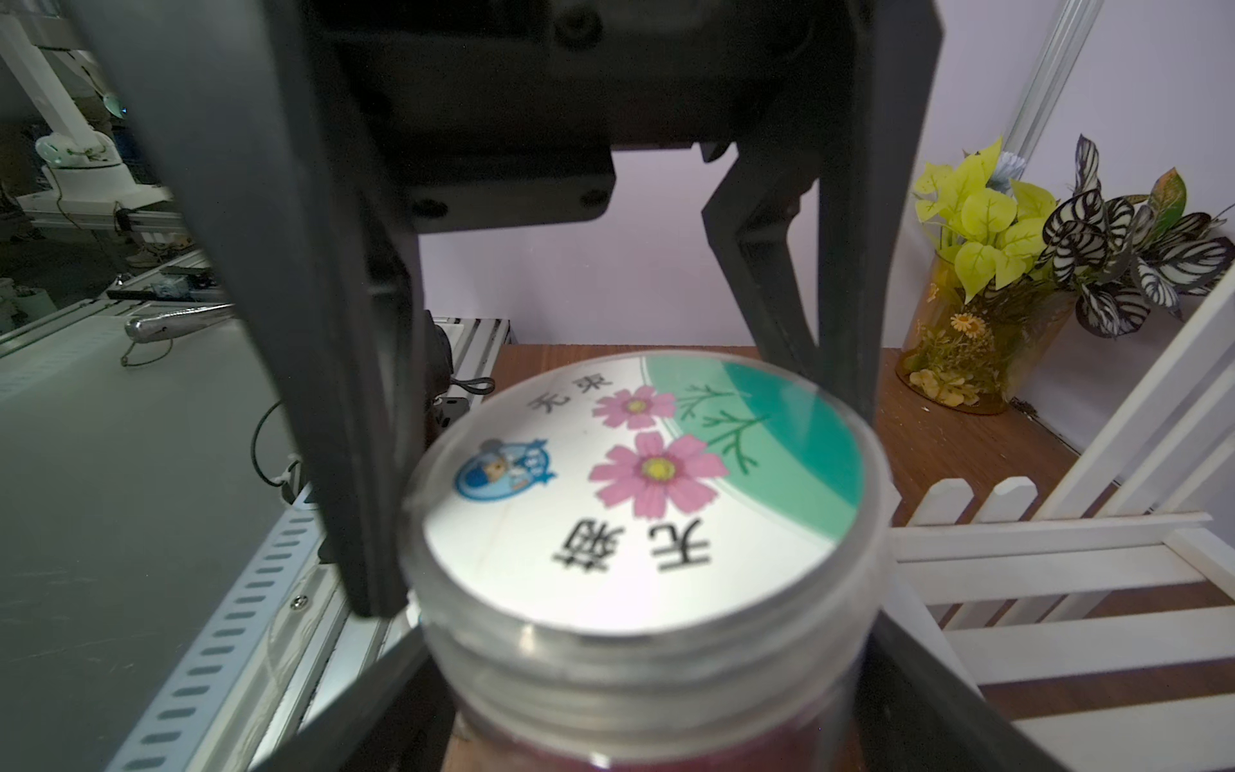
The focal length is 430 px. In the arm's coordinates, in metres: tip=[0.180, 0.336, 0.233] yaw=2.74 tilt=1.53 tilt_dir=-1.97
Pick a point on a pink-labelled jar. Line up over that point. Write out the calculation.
Pink-labelled jar: pixel (645, 551)
Going straight down, the gripper lands at: (662, 639)
Error right in the image ≈ -0.007 m
Error up in the image ≈ -0.017 m, after correcting for the viewing angle (in raw pixels, the point is above the landing spot)
Image right, in the arm's axes = (cos(yaw), sin(yaw)) = (cos(2.74), sin(2.74)) = (-0.920, 0.391)
Image up, in the arm's axes = (-sin(yaw), cos(yaw)) = (-0.391, -0.920)
Move = error right · image right + error up · image up = -0.007 · (-0.920, 0.391) + (-0.017) · (-0.391, -0.920) = (0.013, 0.013) m
New position = tip + move = (0.180, 0.336) + (0.013, 0.013) = (0.193, 0.349) m
Distance to move = √(0.013² + 0.013²) = 0.018 m
Lined up before the move (within 0.02 m)? 0.018 < 0.02, so yes
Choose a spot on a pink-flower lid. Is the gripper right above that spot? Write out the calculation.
Pink-flower lid: pixel (649, 486)
Going straight down, the gripper lands at: (662, 639)
Error right in the image ≈ -0.006 m
Error up in the image ≈ -0.006 m, after correcting for the viewing angle (in raw pixels, the point is above the landing spot)
Image right, in the arm's axes = (cos(yaw), sin(yaw)) = (cos(2.74), sin(2.74)) = (-0.920, 0.391)
Image up, in the arm's axes = (-sin(yaw), cos(yaw)) = (-0.391, -0.920)
Move = error right · image right + error up · image up = -0.006 · (-0.920, 0.391) + (-0.006) · (-0.391, -0.920) = (0.008, 0.003) m
New position = tip + move = (0.180, 0.336) + (0.008, 0.003) = (0.188, 0.339) m
Distance to move = √(0.008² + 0.003²) = 0.009 m
Lined up (within 0.02 m)? 0.009 < 0.02, so yes
